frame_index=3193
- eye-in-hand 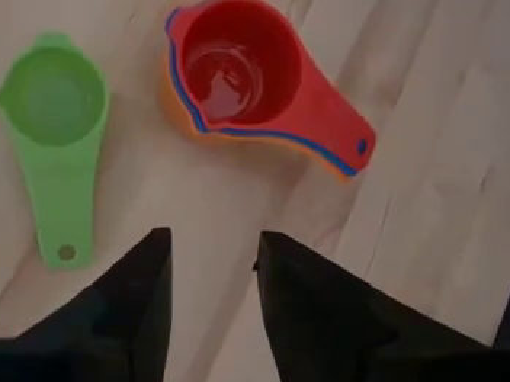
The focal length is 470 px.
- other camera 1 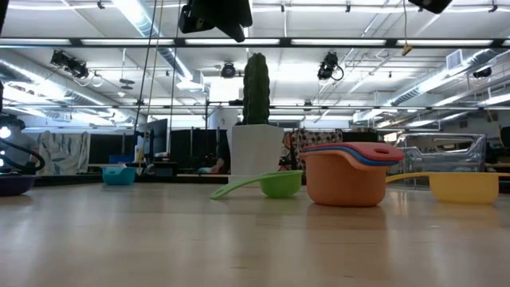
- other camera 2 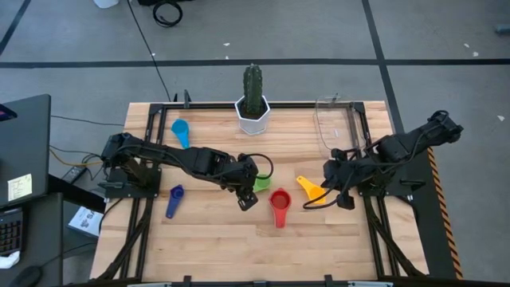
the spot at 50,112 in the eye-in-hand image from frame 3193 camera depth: 10.1 inches
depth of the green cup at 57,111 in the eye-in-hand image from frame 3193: 10.3 inches
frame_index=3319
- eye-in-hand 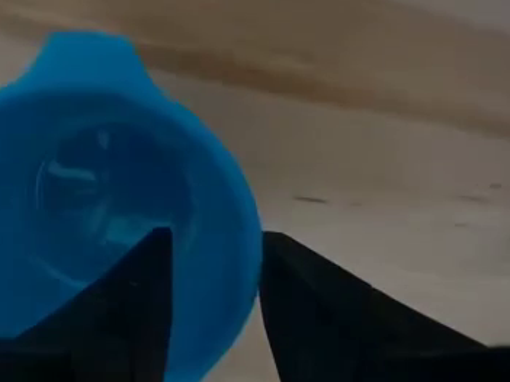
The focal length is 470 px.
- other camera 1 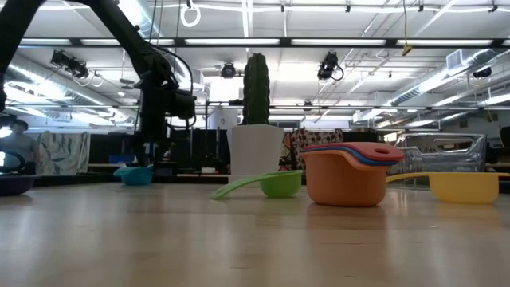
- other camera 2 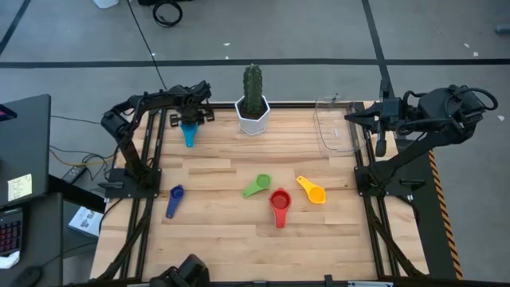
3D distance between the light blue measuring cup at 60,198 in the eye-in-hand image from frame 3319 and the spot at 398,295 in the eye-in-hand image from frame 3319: 3.9 inches
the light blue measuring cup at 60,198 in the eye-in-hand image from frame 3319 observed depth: 4.8 inches
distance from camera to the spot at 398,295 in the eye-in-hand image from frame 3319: 5.6 inches
